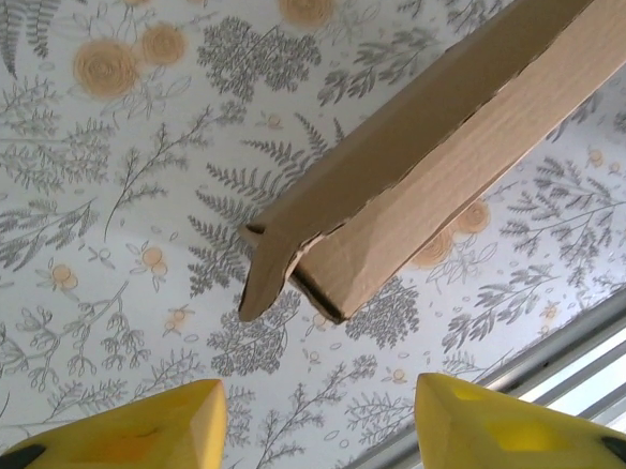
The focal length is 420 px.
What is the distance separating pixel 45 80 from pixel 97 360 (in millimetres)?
187

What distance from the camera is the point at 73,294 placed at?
0.886 ft

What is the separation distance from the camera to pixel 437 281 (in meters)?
0.310

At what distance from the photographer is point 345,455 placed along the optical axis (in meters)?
0.294

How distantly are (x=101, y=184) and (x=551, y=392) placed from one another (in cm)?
36.5

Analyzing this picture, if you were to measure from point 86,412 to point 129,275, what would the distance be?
3.67 inches

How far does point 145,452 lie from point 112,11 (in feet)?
1.007

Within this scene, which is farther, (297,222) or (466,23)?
(466,23)

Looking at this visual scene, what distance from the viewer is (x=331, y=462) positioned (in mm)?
292

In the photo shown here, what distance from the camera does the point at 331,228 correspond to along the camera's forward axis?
0.391 ft

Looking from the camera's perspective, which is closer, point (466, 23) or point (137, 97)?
point (137, 97)

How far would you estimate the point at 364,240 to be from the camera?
15.3cm

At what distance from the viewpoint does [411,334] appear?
1.001ft

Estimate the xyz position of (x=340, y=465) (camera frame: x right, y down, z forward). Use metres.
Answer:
(0.020, 0.165, 0.293)

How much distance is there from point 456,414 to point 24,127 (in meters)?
0.308

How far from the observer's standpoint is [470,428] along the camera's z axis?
0.216 ft

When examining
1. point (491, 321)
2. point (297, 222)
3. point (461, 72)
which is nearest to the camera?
point (297, 222)

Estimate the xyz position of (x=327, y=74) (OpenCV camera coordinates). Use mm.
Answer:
(10, -116, 304)

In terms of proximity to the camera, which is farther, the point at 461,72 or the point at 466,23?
the point at 466,23

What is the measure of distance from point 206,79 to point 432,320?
0.776ft

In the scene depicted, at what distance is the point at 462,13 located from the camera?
0.323 metres

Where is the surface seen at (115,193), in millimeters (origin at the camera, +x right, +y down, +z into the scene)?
(-131, -27, 277)

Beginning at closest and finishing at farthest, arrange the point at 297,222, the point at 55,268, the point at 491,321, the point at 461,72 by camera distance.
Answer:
the point at 297,222 < the point at 461,72 < the point at 55,268 < the point at 491,321
